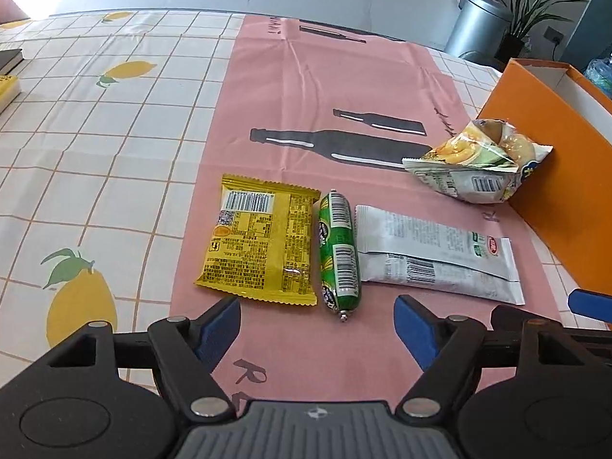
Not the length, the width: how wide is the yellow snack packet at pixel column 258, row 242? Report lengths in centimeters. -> 6.3 centimeters
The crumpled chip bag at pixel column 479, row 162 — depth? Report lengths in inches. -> 9.9 inches
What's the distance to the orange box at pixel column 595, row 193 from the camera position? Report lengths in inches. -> 9.5 inches
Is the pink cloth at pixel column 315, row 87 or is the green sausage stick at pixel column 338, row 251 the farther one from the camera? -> the pink cloth
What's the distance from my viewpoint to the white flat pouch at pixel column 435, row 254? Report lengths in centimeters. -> 24.8 centimeters
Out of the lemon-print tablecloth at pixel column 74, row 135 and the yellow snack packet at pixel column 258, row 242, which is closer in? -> the yellow snack packet
